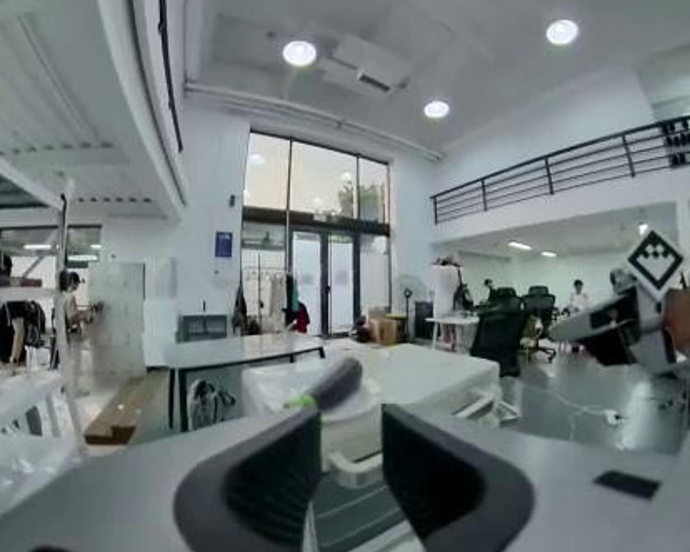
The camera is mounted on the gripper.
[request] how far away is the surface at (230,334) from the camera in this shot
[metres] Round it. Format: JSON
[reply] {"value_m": 4.1}
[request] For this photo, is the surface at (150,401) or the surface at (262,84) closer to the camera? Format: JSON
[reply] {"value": "surface at (150,401)"}
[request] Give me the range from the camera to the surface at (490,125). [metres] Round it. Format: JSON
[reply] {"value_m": 4.9}
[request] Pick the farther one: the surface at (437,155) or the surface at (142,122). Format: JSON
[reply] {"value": "surface at (437,155)"}
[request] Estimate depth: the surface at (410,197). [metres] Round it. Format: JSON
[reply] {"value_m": 6.2}
